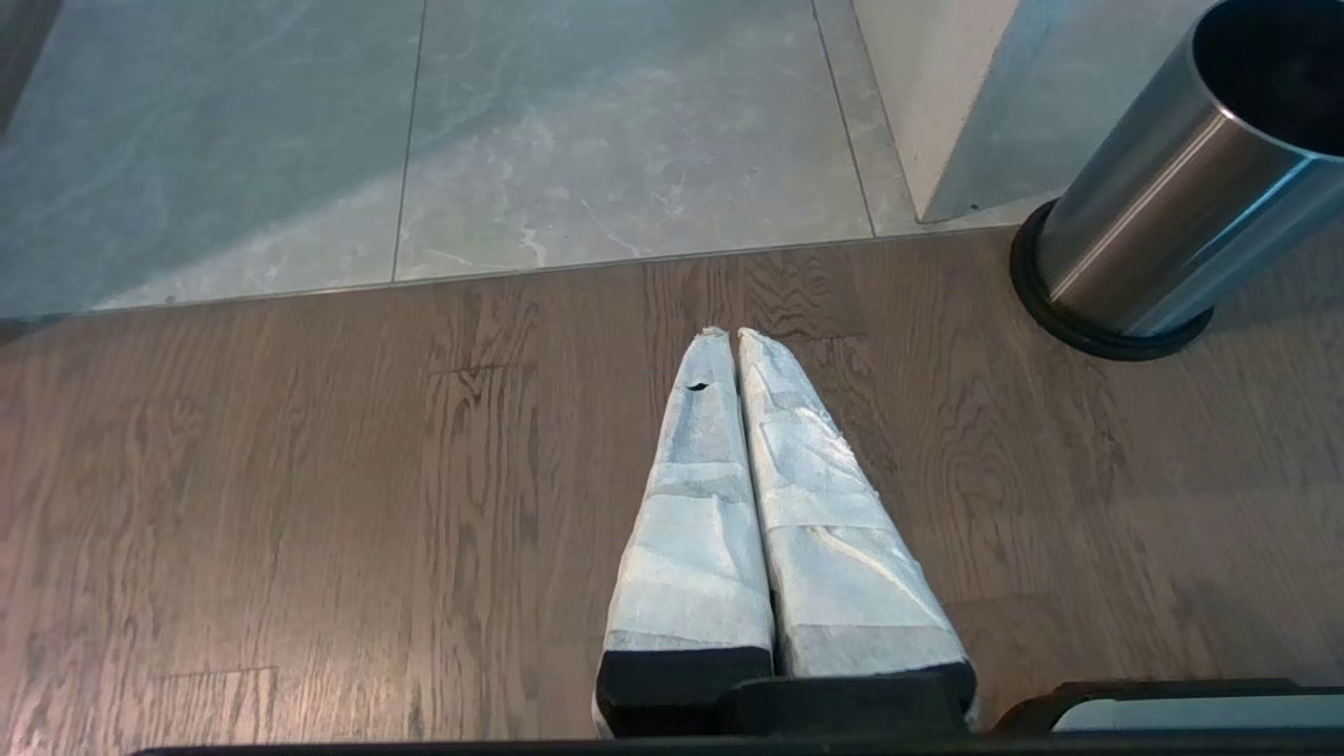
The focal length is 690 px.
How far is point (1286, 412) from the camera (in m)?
0.746
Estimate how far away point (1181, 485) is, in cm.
71.4
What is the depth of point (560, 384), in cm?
78.5
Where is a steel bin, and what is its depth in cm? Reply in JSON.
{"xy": [1156, 210], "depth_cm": 61.8}
